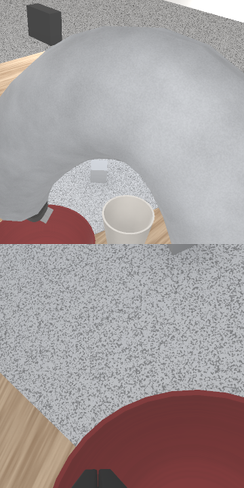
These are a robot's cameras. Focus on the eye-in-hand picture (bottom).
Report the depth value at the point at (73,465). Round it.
Around 7 inches.
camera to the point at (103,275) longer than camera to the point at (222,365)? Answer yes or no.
Yes.
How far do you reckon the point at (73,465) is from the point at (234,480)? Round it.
Around 4 inches.
